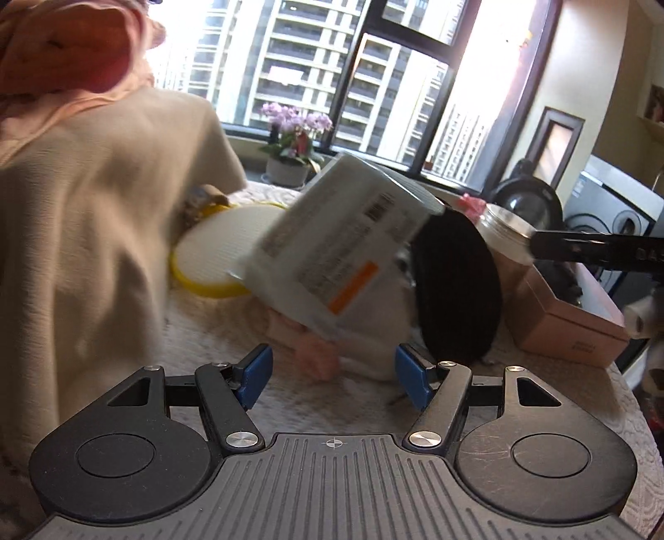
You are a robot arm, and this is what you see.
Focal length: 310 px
How long would the white labelled package at (316, 261) be if I held it up to a ruler?
11.6 cm
What distance separates the white labelled package at (316, 261) from the pink box at (545, 325)?
23.5 cm
Which is farther out, the white labelled package at (316, 261) or the pink box?
The pink box
